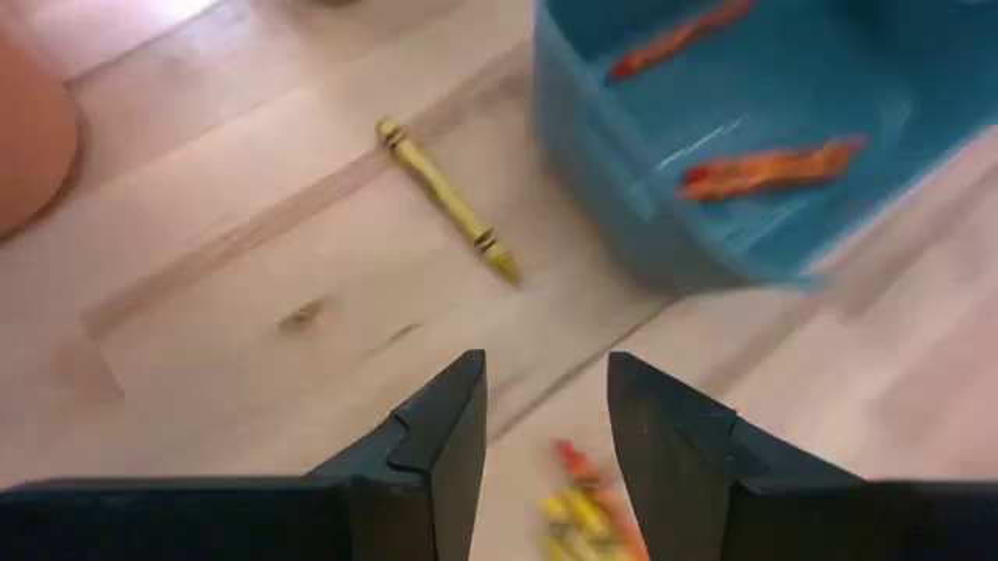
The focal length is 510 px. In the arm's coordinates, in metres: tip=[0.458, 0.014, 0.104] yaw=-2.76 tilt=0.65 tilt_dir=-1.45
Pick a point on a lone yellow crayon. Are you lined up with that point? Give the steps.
Lone yellow crayon: at (446, 200)
Going straight down, the gripper lands at: (483, 398)
Error right in the image ≈ -0.017 m
Error up in the image ≈ 0.083 m
Image right, in the arm's axes = (cos(yaw), sin(yaw)) = (cos(-2.76), sin(-2.76)) = (-0.928, -0.372)
Image up, in the arm's axes = (-sin(yaw), cos(yaw)) = (0.372, -0.928)
Move = error right × image right + error up × image up = -0.017 × (-0.928, -0.372) + 0.083 × (0.372, -0.928) = (0.047, -0.071) m
Target = tip + move = (0.458, 0.014) + (0.047, -0.071) = (0.505, -0.057) m
Distance to move = √(0.047² + (-0.071)²) = 0.085 m
Lined up (within 0.02 m)? 0.085 ≥ 0.02, so no
